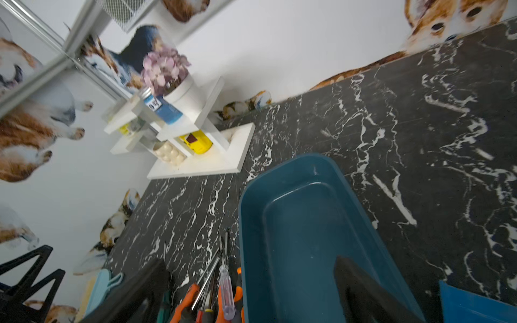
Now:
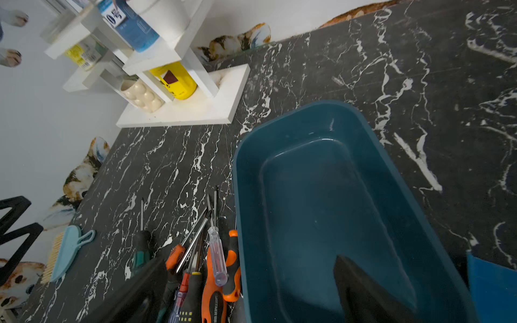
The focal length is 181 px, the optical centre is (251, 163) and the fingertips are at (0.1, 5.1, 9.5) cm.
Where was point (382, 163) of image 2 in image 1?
[353, 203]
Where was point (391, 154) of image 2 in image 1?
[371, 194]
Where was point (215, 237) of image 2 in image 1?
[225, 274]
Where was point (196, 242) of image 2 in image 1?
[209, 281]
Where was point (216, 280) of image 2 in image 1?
[225, 314]
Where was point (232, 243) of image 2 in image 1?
[240, 280]
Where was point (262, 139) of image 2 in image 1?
[262, 186]
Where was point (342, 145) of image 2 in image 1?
[329, 187]
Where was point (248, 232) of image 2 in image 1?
[251, 267]
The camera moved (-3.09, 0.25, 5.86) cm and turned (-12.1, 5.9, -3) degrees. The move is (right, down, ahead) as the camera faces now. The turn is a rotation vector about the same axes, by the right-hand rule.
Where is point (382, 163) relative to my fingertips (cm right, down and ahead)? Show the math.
In image 1: (353, 203)
Lens distortion: small
Without the rotation = (353, 203) rotated by (12.1, -5.9, 3) degrees = (326, 168)
Disparity in x = 326 - 382 = -56 px
Pixels from centre = 326 - 251 = 75 px
Depth = (focal length * move right - pixels from centre * move ahead) / disparity = (181 * (-3.09) - 75 * 5.86) / (-56) = (-559.29 - 439.5) / (-56) = -998.79 / (-56) = 17.8 cm
Right of the camera = (x - centre x) * depth / focal length = (382 - 251) * 17.8 / 181 = 12.9 cm
Down from the camera = (y - centre y) * depth / focal length = (163 - 163) * 17.8 / 181 = 0.0 cm
From the fingertips = (right, down, depth) - fingertips = (12.9, 0.0, 17.8) - (0.1, 5.1, 9.5) = (12.8, -5.1, 8.3) cm
If I closed now, would that point be between the fingertips? no
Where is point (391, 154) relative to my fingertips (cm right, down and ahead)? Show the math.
In image 1: (371, 194)
Lens distortion: small
Without the rotation = (371, 194) rotated by (12.1, -5.9, 3) degrees = (343, 160)
Disparity in x = 343 - 391 = -48 px
Pixels from centre = 343 - 251 = 92 px
Depth = (focal length * move right - pixels from centre * move ahead) / disparity = (181 * (-3.09) - 92 * 5.86) / (-48) = (-559.29 - 539.12) / (-48) = -1098.41 / (-48) = 22.9 cm
Right of the camera = (x - centre x) * depth / focal length = (391 - 251) * 22.9 / 181 = 17.7 cm
Down from the camera = (y - centre y) * depth / focal length = (154 - 163) * 22.9 / 181 = -1.1 cm
From the fingertips = (right, down, depth) - fingertips = (17.7, -1.1, 22.9) - (0.1, 5.1, 9.5) = (17.6, -6.2, 13.4) cm
If I closed now, would that point be between the fingertips? no
